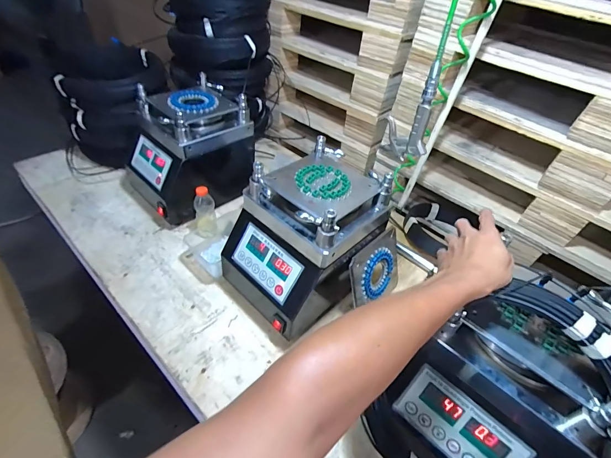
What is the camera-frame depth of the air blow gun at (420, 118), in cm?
56.4
